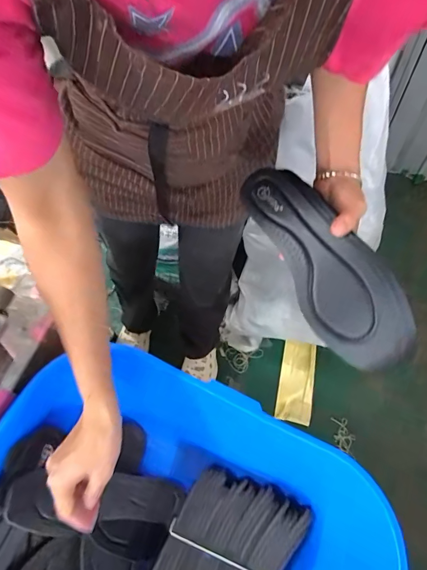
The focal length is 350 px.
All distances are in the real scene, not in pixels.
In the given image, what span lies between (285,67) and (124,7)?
15.0 cm

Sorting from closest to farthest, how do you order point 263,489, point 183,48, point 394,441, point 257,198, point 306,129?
point 183,48 < point 257,198 < point 263,489 < point 306,129 < point 394,441

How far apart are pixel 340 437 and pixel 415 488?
257 mm

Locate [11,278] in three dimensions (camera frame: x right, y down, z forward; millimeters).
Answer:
(-339, -11, 586)

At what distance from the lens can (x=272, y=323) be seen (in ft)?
3.72

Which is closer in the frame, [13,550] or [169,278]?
[13,550]

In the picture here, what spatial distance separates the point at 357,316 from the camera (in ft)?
1.20

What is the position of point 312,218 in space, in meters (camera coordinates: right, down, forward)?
(0.108, -0.072, 0.381)

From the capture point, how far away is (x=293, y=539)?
0.48 metres

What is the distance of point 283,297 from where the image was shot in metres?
1.13

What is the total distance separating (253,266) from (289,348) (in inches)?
12.82

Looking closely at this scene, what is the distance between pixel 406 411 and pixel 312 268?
1026 millimetres

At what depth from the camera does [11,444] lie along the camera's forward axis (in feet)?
1.52

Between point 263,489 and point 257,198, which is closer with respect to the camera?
point 257,198

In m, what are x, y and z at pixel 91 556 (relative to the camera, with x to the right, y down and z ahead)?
(-0.163, 0.364, 0.469)

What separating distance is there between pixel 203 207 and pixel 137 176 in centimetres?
12.6

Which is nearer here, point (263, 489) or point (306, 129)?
point (263, 489)

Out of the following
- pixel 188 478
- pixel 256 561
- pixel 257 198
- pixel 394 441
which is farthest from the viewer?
pixel 394 441

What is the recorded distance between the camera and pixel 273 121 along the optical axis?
0.52m

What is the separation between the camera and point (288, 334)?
113.8cm

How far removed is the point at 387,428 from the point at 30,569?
3.443 ft

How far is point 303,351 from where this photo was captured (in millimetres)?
1215

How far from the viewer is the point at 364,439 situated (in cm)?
112.3
